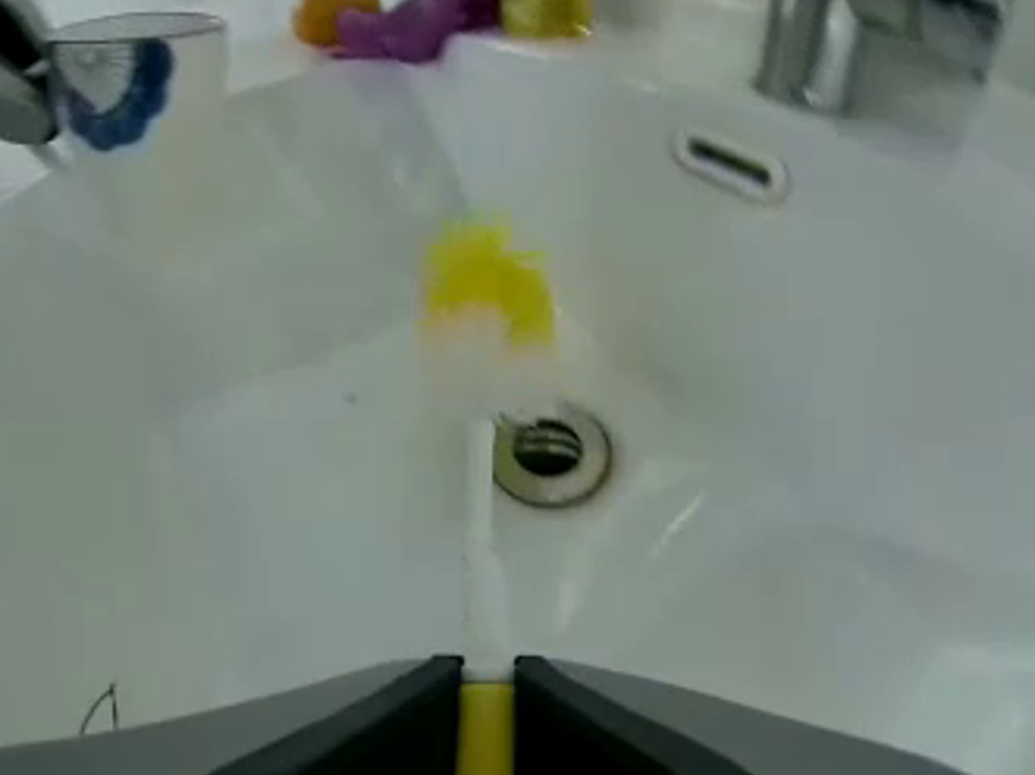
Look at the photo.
- Teleop here, how wide is the drain located at x=550, y=462 so I can set the jaws? I need it in centimetres. Digits only.
= 5.4
